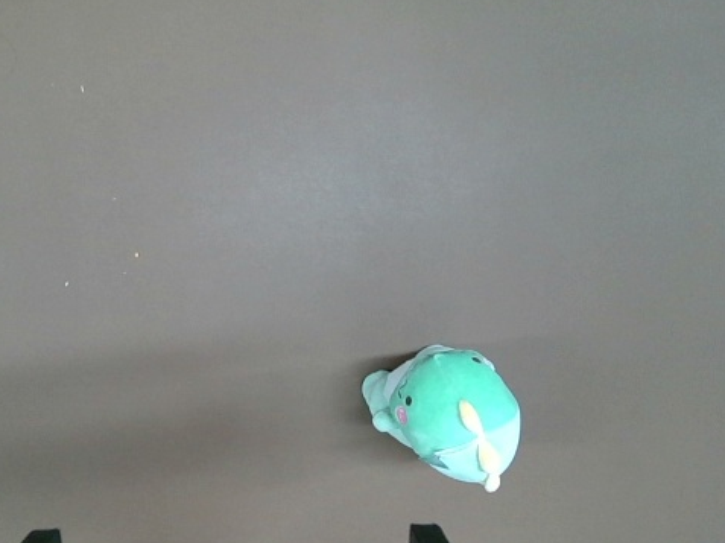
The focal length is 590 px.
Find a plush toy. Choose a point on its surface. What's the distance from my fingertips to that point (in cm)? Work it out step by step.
Where the fingertips would meet: at (236, 537), depth ≈ 16.4 cm
Plush toy: at (446, 403), depth ≈ 46.9 cm
Ahead = object depth − fingertip depth = 46.9 − 16.4 = 30.5 cm
Right of the fingertips ≈ 14.7 cm
Down from the fingertips ≈ 0.4 cm
Distance = √(ahead² + right² + down²) = √(30.5² + 14.7² + 0.4²) = 33.9 cm
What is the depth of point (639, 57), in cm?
60.9
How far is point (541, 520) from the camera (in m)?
0.67
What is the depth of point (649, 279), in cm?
63.9
